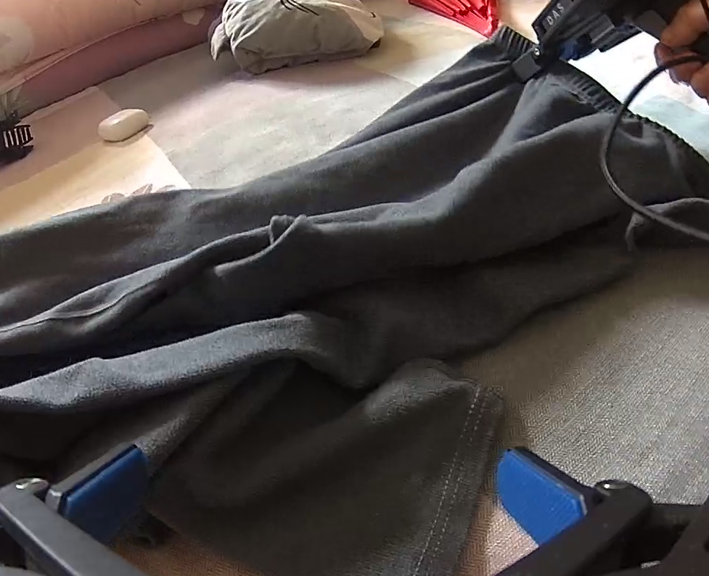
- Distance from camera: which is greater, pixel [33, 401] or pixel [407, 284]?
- Pixel [407, 284]
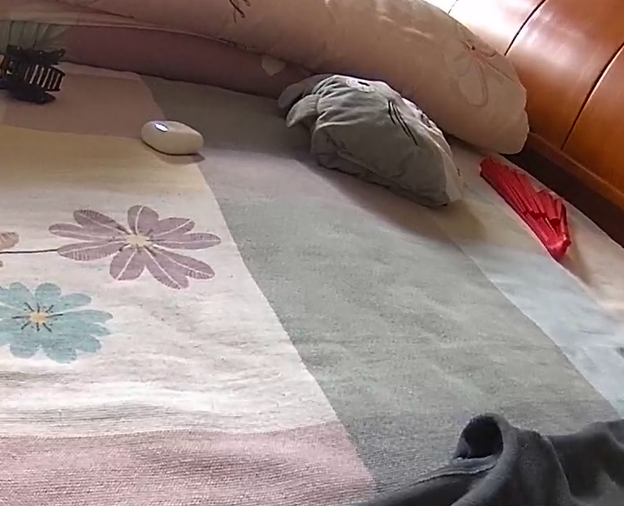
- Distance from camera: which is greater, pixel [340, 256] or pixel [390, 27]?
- Pixel [390, 27]
